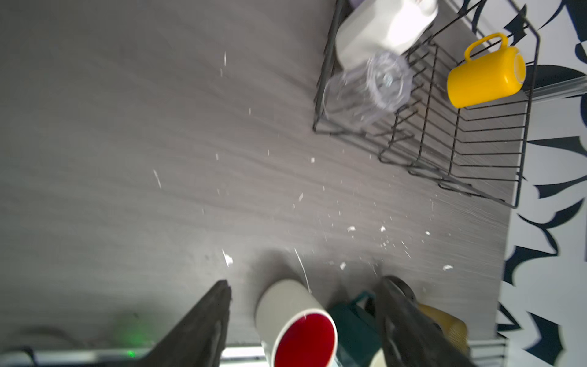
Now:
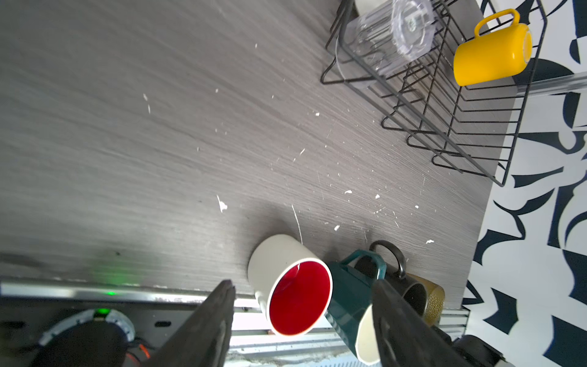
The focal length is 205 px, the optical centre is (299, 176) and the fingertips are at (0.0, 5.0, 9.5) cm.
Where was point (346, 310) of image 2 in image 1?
[354, 359]
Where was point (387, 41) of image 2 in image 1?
[366, 96]
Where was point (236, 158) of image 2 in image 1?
[238, 213]
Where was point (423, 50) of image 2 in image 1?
[402, 100]
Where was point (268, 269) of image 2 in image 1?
[274, 316]
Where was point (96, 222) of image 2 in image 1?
[116, 289]
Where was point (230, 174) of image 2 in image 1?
[233, 228]
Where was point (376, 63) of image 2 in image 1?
[361, 113]
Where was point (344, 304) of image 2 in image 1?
[352, 352]
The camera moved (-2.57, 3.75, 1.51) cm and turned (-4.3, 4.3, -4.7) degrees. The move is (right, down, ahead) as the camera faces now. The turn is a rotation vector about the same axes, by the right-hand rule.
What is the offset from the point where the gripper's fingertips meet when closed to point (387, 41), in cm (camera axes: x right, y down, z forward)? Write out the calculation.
Same point in image 1: (366, 96)
Lens distortion: small
Corrected for the turn = (366, 96) rotated by (4.3, -4.3, 4.7) degrees = (358, 85)
Shift in y = 85 − 41 = 44 px
Pixels from centre = 85 − 176 = -91 px
Depth = (focal length × move down − pixels from centre × move ahead) ÷ shift = (205 × 3.75 − (-91) × 1.51) ÷ 44 = (768.75 − (-137.41)) ÷ 44 = 906.16 ÷ 44 = 20.6 cm
Right of the camera ≈ 8.8 cm
Down from the camera ≈ -12.8 cm
Offset = (right, down, depth) − fingertips = (8.8, -12.8, 20.6) − (0.0, 5.0, 9.5) = (8.8, -17.8, 11.1) cm
Between the fingers? no
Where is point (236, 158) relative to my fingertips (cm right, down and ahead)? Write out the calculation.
Same point in image 1: (238, 213)
Lens distortion: small, but non-square pixels can throw off triangulation
Depth ≈ 24.3 cm
Right of the camera = (x − centre x) × depth ÷ focal length = (236 − 299) × 24.3 ÷ 205 = -7.5 cm
Down from the camera = (y − centre y) × depth ÷ focal length = (158 − 176) × 24.3 ÷ 205 = -2.1 cm
Offset = (right, down, depth) − fingertips = (-7.5, -2.1, 24.3) − (0.0, 5.0, 9.5) = (-7.5, -7.1, 14.8) cm
Between the fingers? no
